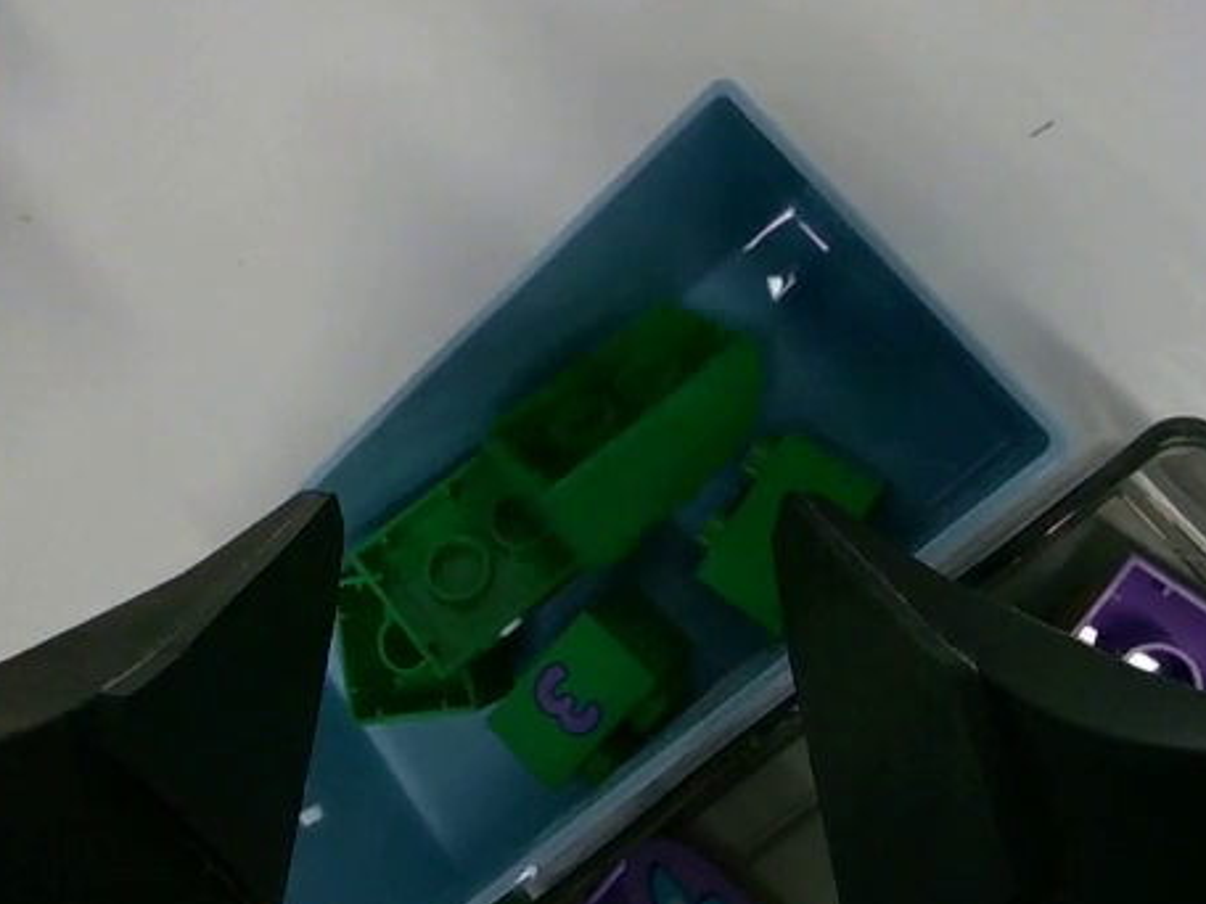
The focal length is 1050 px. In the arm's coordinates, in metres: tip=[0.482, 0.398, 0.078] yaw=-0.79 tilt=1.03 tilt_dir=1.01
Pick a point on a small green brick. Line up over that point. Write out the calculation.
Small green brick: at (604, 683)
Where the gripper would land: (664, 510)
Offset right in the image ≈ -0.010 m
Offset up in the image ≈ -0.033 m
Image right, in the arm's axes = (cos(yaw), sin(yaw)) = (cos(-0.79), sin(-0.79)) = (0.704, -0.710)
Image up, in the arm's axes = (-sin(yaw), cos(yaw)) = (0.710, 0.704)
Move = offset right × image right + offset up × image up = -0.010 × (0.704, -0.710) + (-0.033) × (0.710, 0.704) = (-0.030, -0.016) m
Goal = tip + move = (0.482, 0.398) + (-0.030, -0.016) = (0.452, 0.382) m
Distance to move = √((-0.030)² + (-0.016)²) = 0.034 m
Already lined up (within 0.02 m)? 0.034 ≥ 0.02, so no
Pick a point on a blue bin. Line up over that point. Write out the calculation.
Blue bin: at (723, 226)
Where the gripper would land: (664, 510)
Offset right in the image ≈ 0.013 m
Offset up in the image ≈ 0.055 m
Image right, in the arm's axes = (cos(yaw), sin(yaw)) = (cos(-0.79), sin(-0.79)) = (0.704, -0.710)
Image up, in the arm's axes = (-sin(yaw), cos(yaw)) = (0.710, 0.704)
Move = offset right × image right + offset up × image up = 0.013 × (0.704, -0.710) + 0.055 × (0.710, 0.704) = (0.048, 0.029) m
Goal = tip + move = (0.482, 0.398) + (0.048, 0.029) = (0.530, 0.427) m
Distance to move = √(0.048² + 0.029²) = 0.056 m
Already lined up (within 0.02 m)? 0.056 ≥ 0.02, so no
